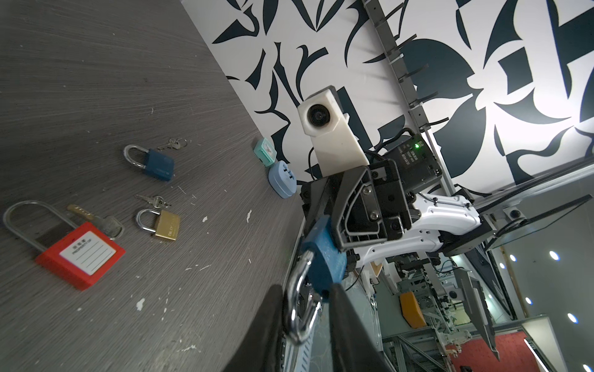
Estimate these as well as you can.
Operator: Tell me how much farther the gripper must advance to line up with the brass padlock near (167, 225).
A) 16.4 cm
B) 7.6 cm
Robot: A)
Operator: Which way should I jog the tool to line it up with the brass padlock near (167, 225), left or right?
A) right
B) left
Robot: B)
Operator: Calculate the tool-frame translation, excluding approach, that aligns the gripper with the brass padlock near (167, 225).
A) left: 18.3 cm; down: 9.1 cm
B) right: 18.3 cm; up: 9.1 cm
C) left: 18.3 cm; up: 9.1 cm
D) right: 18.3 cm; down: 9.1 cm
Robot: A)
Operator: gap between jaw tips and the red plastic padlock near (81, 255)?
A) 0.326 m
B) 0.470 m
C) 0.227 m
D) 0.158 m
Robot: C)
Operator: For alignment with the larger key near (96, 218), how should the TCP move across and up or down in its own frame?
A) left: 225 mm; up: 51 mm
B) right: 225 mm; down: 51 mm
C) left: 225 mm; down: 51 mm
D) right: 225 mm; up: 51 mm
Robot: C)
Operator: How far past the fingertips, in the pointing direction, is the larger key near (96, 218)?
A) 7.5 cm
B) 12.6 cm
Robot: B)
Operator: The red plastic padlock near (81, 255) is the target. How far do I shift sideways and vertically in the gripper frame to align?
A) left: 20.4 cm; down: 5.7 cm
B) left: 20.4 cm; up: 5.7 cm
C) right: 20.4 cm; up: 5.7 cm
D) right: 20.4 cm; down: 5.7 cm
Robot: A)
